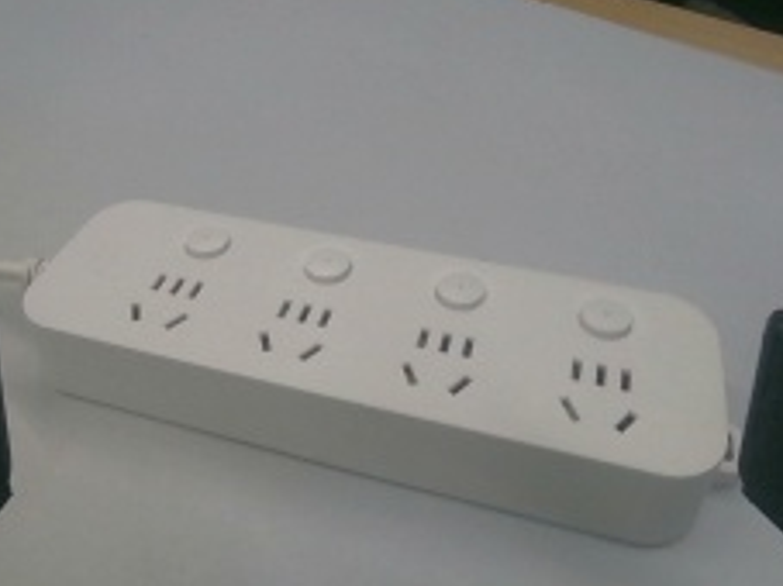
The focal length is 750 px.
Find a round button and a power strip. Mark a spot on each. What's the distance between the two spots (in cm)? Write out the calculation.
Round button: at (460, 287), depth ≈ 22.6 cm
Power strip: at (505, 387), depth ≈ 19.6 cm
Offset in the image plane ≈ 2.7 cm
Depth offset = 22.6 - 19.6 = 3.0 cm
Straight-line distance = √(offset in the image plane² + depth offset²) = √(2.7² + 3.0²) = 4.0 cm
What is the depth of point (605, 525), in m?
0.19
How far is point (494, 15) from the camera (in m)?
0.46
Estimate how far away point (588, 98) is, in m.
0.38
